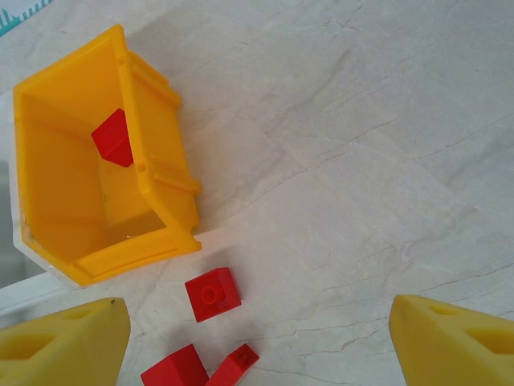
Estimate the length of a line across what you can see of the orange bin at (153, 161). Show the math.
True span ≈ 18.5 cm
Opposite edges: (71, 53), (121, 272)
Span in pixels = √((121 − 71)² + (272 − 53)²) = 225 px
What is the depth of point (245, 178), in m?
0.268
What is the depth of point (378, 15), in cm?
25.0
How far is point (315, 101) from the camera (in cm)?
25.7
